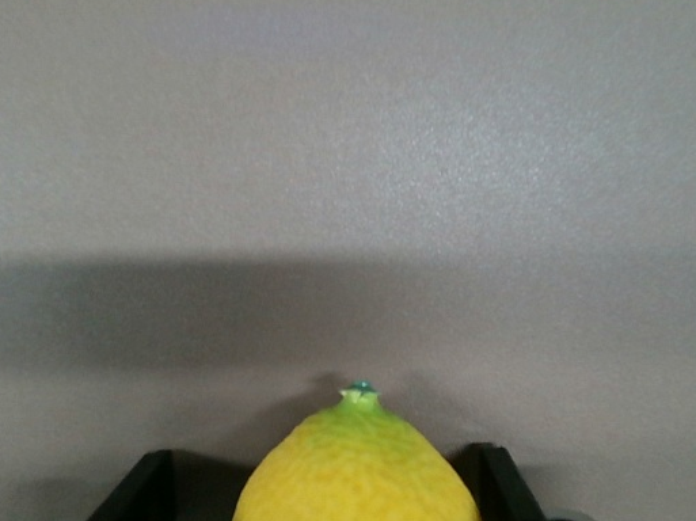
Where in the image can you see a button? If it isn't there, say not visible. not visible
Which has the larger distance to the camera, the lemon at column 357, row 509 or the spot at column 362, row 293? If it isn't there, say not visible. The spot at column 362, row 293
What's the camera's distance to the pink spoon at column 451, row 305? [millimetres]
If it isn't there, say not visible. not visible
